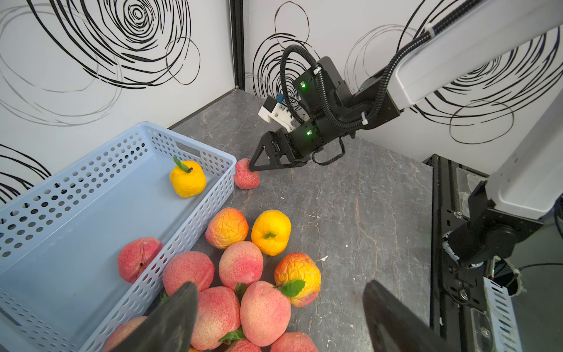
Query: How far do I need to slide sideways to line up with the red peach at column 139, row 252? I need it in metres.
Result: 0.210 metres to the left
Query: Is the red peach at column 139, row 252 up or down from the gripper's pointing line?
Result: down
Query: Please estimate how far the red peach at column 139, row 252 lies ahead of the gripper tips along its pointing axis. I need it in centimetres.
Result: approximately 15.4 centimetres
